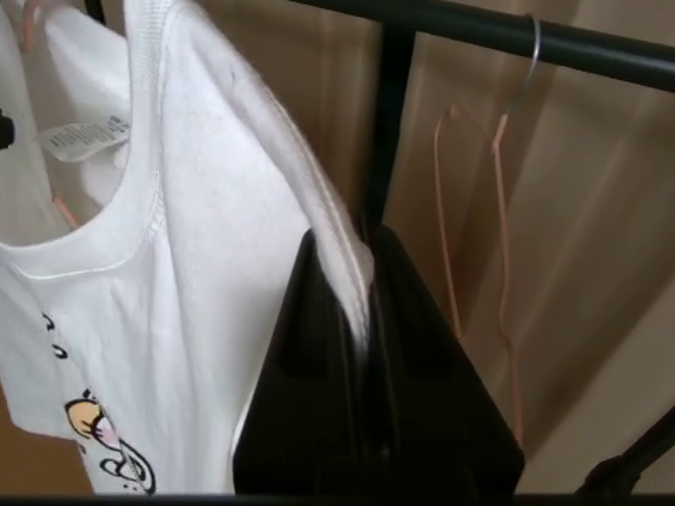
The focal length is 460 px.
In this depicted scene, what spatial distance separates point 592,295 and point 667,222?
0.455ft

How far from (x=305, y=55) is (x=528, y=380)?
2.006ft

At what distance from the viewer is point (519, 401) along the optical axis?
80.1 cm

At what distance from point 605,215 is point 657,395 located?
0.846 feet

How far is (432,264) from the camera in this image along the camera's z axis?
755 mm

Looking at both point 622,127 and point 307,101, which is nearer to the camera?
point 622,127

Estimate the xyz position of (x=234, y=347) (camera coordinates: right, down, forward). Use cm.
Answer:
(-3.7, 3.4, 15.9)

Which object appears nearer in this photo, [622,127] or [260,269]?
[260,269]

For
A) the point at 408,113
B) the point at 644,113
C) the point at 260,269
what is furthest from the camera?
the point at 408,113

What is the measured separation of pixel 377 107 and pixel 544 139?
213mm

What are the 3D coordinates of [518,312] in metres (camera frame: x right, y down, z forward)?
(0.270, 0.090, 0.692)

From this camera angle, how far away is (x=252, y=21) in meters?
0.591

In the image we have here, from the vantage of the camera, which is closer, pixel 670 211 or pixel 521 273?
pixel 670 211

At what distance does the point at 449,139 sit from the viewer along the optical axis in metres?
0.590

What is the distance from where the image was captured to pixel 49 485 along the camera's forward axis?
108.7 cm

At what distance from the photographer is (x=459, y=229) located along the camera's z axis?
2.203 feet

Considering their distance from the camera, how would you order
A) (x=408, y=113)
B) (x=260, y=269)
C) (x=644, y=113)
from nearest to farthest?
(x=260, y=269) → (x=644, y=113) → (x=408, y=113)

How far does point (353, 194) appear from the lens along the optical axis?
2.306 feet

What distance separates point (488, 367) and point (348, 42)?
586 millimetres

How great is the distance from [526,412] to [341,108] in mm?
610

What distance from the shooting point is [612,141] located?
47.5 cm

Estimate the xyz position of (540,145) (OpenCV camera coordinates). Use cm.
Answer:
(22.8, -12.1, 51.9)

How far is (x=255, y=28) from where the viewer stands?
595 mm
